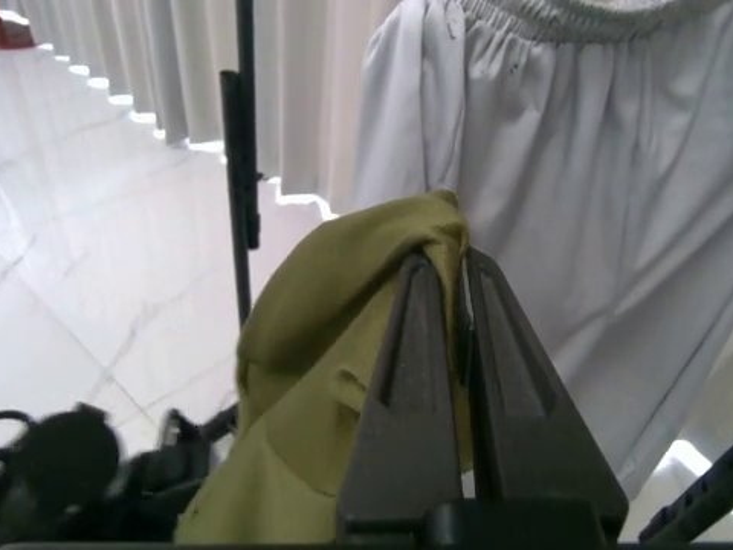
Distance of the spot at pixel <330, 86> from the lens?
[1] 5.19 metres
[2] 1.43 metres
[3] 2.72 metres
[2]
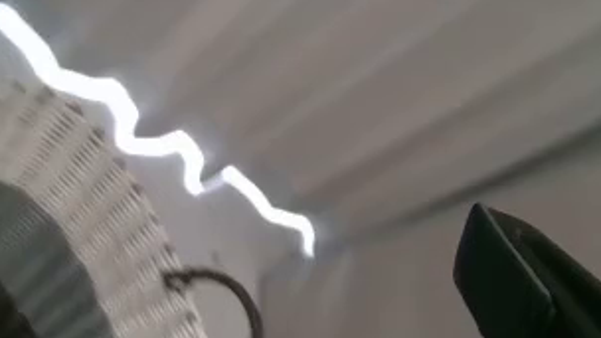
Distance of the spot at pixel <143, 253> from the lens?
[1] 0.45 metres
[2] 0.68 metres
[3] 1.03 metres
[4] 0.30 metres
[2]
